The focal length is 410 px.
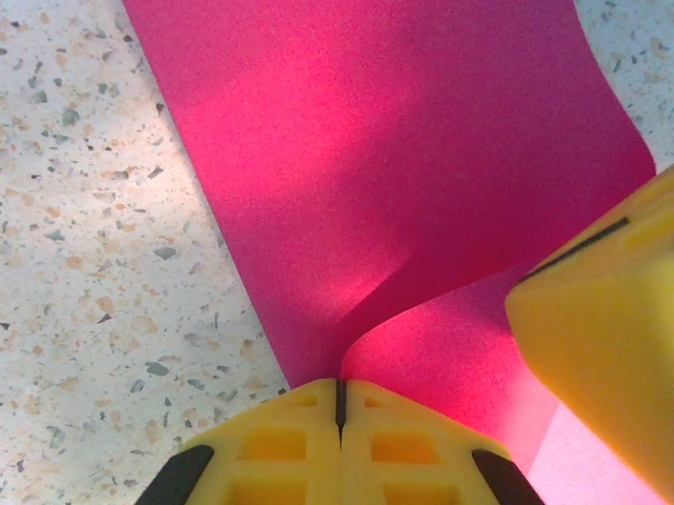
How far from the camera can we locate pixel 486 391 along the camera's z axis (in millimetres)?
97

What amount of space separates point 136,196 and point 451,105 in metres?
0.07

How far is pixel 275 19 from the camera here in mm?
88

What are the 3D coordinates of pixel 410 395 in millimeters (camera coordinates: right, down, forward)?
(17, 34, 96)

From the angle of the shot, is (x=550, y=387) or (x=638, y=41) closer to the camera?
(x=550, y=387)

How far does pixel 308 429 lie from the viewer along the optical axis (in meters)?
0.07

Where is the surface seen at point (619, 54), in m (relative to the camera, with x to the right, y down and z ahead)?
(0.067, -0.047, 0.097)

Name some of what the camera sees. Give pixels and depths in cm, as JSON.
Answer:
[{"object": "pink sheet", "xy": [400, 158], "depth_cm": 9.3}]

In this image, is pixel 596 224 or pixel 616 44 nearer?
pixel 596 224

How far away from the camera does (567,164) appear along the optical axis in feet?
0.32

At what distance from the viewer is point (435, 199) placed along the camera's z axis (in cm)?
9.4

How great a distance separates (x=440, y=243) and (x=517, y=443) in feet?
0.17

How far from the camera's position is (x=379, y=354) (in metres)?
0.10

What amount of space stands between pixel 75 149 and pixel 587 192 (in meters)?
0.12

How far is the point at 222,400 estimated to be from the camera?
0.09 metres

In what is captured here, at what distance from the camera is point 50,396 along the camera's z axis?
0.09 meters

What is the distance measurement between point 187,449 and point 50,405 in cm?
5.2
